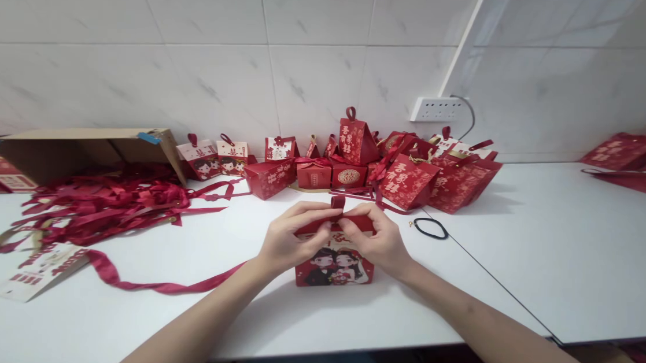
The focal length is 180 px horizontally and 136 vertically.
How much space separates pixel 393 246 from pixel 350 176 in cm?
31.3

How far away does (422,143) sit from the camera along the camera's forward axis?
452mm

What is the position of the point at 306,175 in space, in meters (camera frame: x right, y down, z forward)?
(-0.046, -0.022, 0.485)

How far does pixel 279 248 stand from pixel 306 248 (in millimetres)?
30

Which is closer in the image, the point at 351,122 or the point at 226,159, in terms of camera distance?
the point at 351,122

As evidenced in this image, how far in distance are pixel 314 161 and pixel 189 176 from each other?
0.408m

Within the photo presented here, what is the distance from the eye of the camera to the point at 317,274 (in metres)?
0.255

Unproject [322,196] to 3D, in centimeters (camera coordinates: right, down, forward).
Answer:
(-0.4, 5.4, 48.5)

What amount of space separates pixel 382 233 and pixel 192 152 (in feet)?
1.907

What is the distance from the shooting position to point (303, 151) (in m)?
0.620

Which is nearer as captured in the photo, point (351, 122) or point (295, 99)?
point (351, 122)

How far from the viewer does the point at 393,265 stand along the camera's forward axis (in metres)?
0.207

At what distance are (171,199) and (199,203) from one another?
61mm

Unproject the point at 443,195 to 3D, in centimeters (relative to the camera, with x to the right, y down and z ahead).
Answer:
(27.9, 4.3, 43.9)

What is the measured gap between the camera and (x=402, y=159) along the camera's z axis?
443 millimetres

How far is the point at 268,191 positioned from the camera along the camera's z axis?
463 millimetres

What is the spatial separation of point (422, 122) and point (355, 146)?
299 millimetres

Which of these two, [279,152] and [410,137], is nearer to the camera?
[410,137]

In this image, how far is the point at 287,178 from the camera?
20.72 inches

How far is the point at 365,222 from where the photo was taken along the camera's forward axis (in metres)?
0.227

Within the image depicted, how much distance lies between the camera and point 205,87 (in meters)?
0.483
